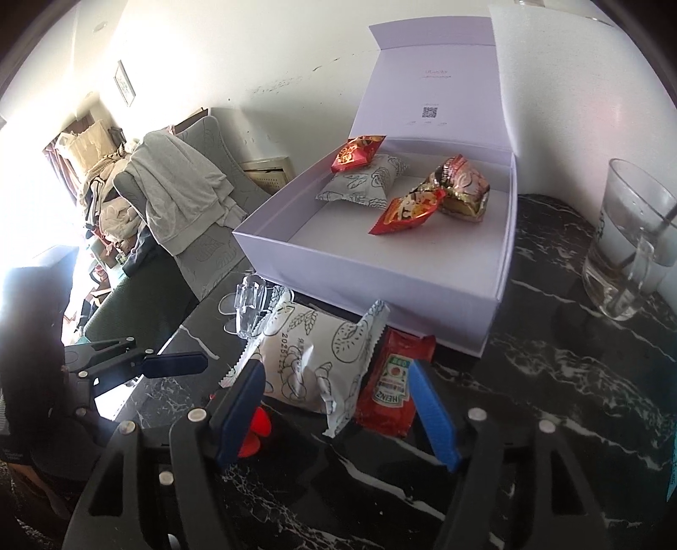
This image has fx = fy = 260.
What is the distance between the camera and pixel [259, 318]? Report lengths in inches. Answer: 8.6 inches
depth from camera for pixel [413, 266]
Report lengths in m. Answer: 0.217 meters
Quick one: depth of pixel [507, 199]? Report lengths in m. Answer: 0.240 meters
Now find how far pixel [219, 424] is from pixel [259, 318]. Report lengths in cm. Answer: 15.3 centimeters
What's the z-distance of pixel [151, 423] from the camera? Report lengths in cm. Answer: 18.0 centimeters
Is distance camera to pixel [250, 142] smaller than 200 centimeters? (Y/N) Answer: Y
